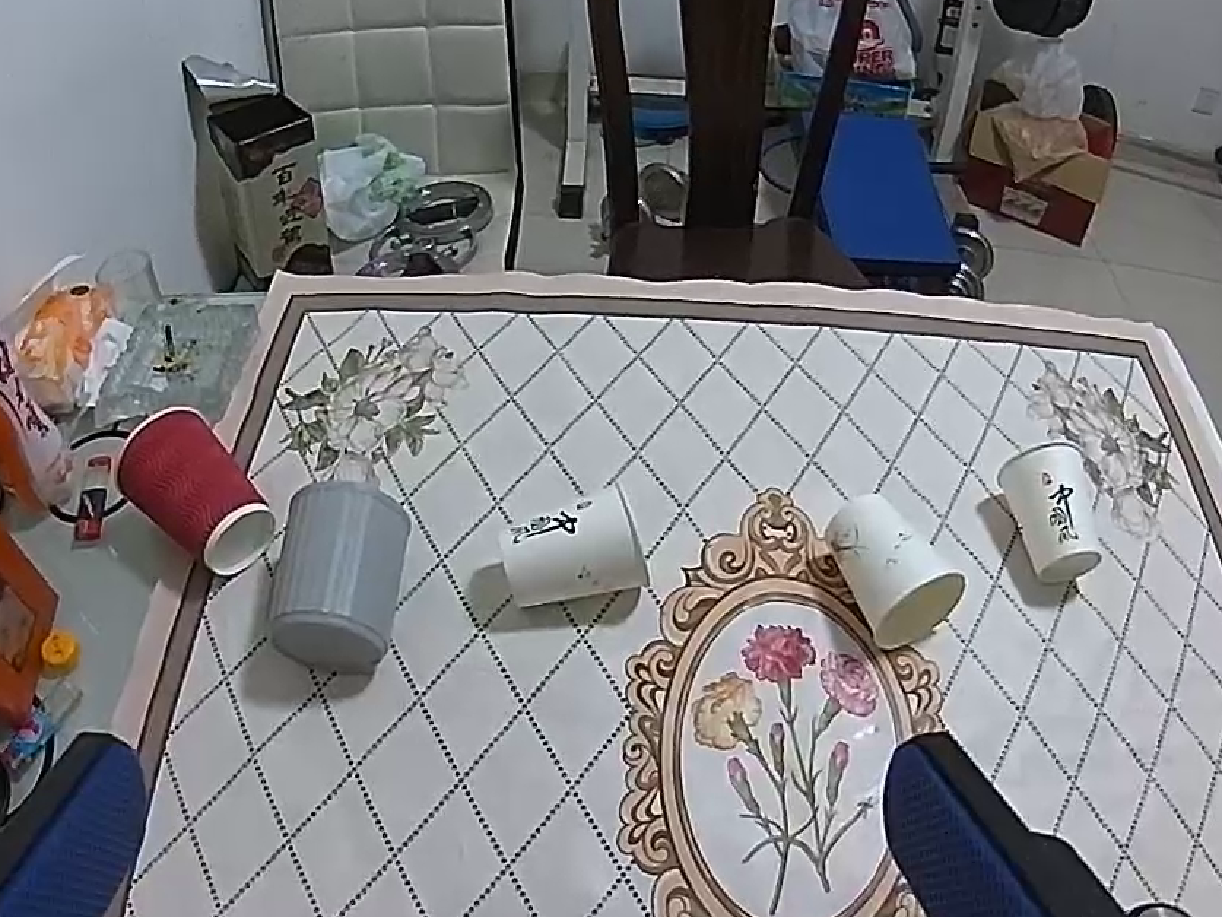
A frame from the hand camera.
Turn the photo upside down with a half-turn. Is the red cup at column 191, row 485 then to the right or left of the dark wooden chair at column 724, row 98?
[A] right [B] left
A
Suppose the grey cup at column 337, row 574 and a cup placed at the exact middle of the image trade positions. Which way does the cup travel, left or right?
[A] right [B] left
B
If the red cup at column 191, row 485 gets picked up only if it is not closer to the camera than the dark wooden chair at column 724, row 98, does the red cup at column 191, row 485 get picked up?
[A] no [B] yes
A
Is this statement true or false: the grey cup at column 337, row 574 is not to the right of the dark wooden chair at column 724, row 98?
[A] true [B] false
A
To move the red cup at column 191, row 485 toward the middle of the image, do I slide it left or right?
[A] right [B] left
A
